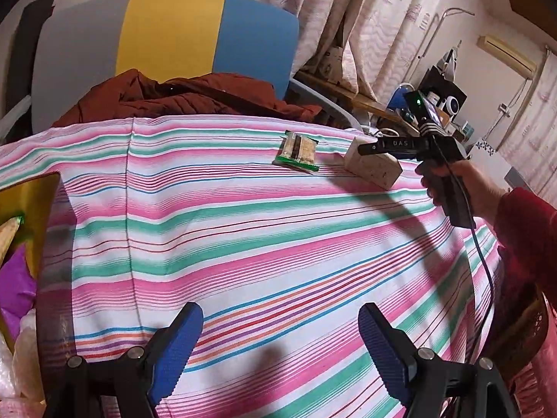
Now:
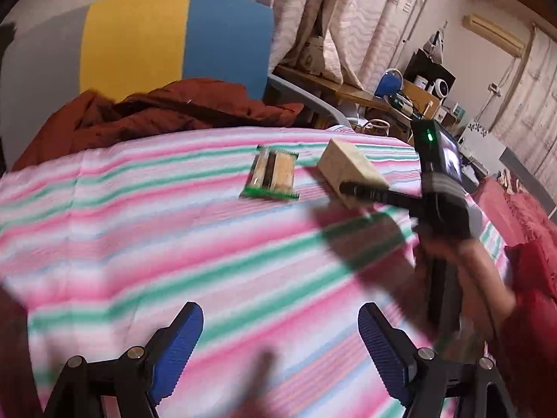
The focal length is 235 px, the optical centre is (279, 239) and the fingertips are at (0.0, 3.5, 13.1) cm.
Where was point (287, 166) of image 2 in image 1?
[310, 147]
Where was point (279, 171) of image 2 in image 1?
[304, 149]
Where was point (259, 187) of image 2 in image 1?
[288, 157]
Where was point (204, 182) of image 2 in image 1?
[242, 150]
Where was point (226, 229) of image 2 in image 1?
[261, 182]
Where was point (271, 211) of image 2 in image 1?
[298, 175]
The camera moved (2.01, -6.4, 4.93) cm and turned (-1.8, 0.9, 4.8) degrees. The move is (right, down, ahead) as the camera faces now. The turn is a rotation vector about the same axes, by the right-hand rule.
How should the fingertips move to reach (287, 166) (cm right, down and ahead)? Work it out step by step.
Match in image 1: (310, 147)
Lens distortion: too large to triangulate
Estimated depth ≈ 30.0 cm
Right of the camera ≈ 1.0 cm
Down from the camera ≈ -9.7 cm
Offset = (right, down, depth) - fingertips = (1.0, -9.7, 30.0) - (0.0, 3.5, 13.1) = (1.0, -13.2, 16.9) cm
Would closing now pinch that exact spot? no
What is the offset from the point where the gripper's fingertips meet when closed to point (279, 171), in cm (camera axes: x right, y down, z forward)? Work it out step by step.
Match in image 1: (304, 149)
Lens distortion: too large to triangulate
Estimated depth ≈ 28.9 cm
Right of the camera ≈ 0.0 cm
Down from the camera ≈ -8.7 cm
Offset = (right, down, depth) - fingertips = (0.0, -8.7, 28.9) - (0.0, 3.5, 13.1) = (0.0, -12.2, 15.8) cm
Would closing now pinch that exact spot? no
